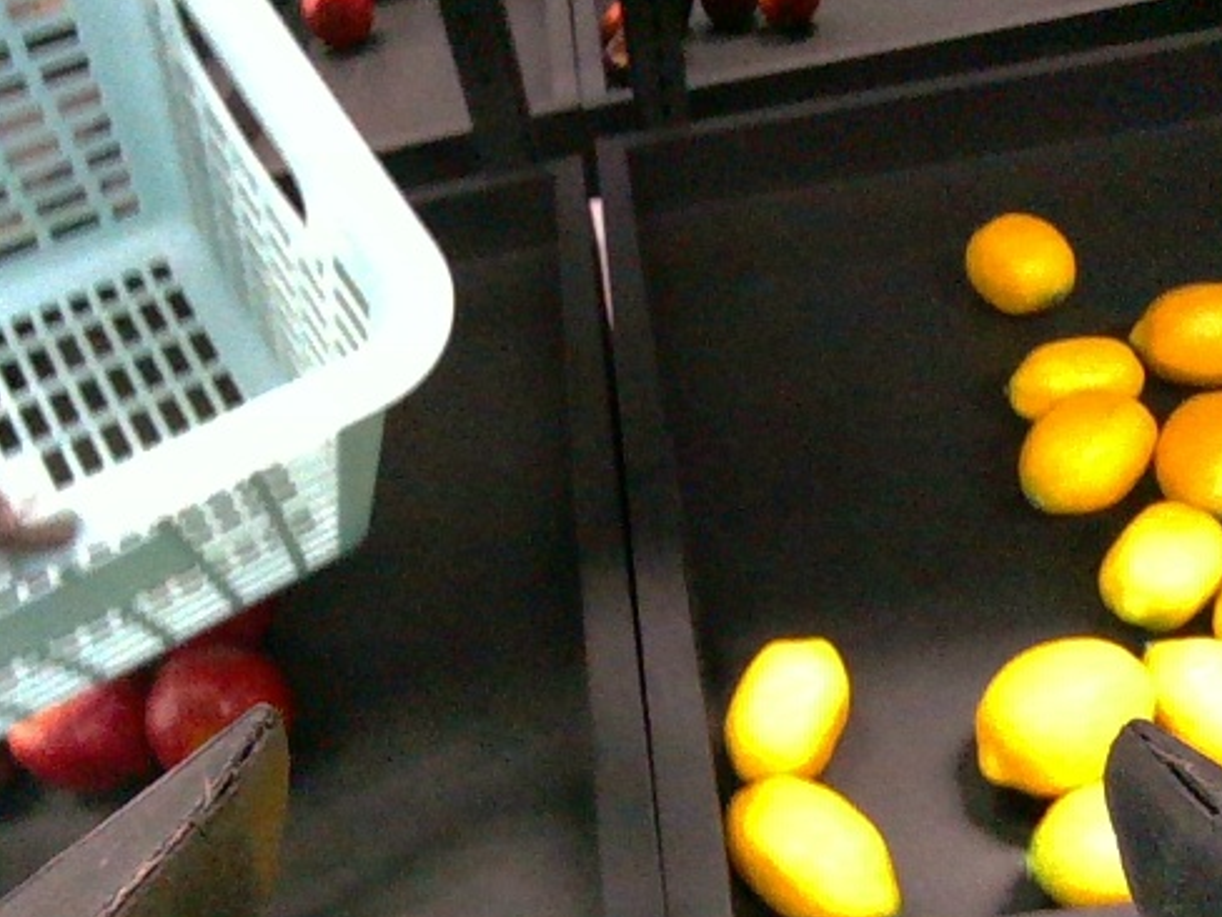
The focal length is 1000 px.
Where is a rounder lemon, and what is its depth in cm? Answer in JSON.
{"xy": [1017, 256], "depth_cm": 70.6}
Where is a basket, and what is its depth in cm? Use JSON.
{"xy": [76, 306], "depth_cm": 50.0}
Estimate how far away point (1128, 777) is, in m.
0.10
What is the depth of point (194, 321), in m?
0.50
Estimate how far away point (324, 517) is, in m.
0.37
